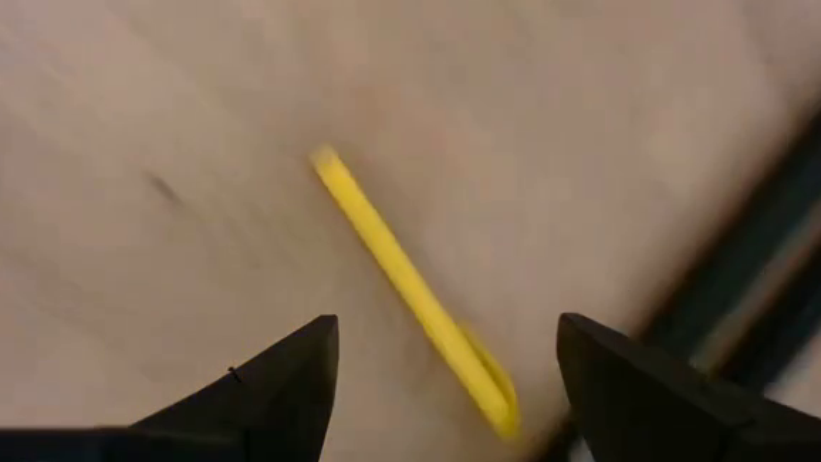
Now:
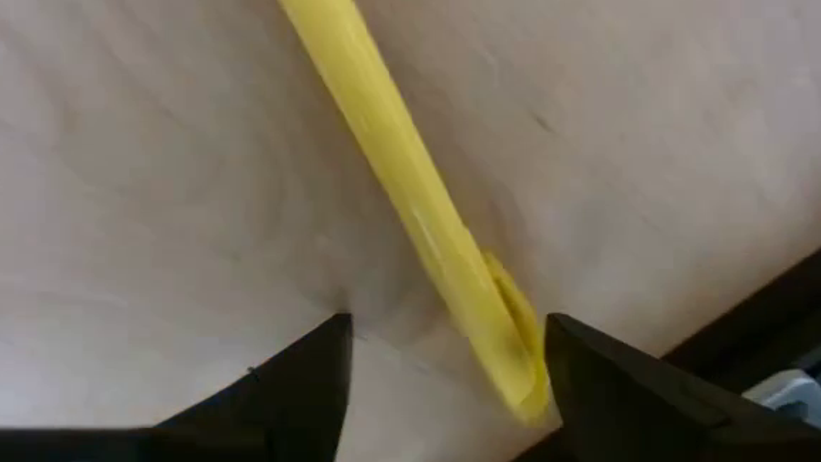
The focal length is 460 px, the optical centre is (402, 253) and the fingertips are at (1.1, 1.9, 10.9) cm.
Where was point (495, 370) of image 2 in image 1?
[481, 399]
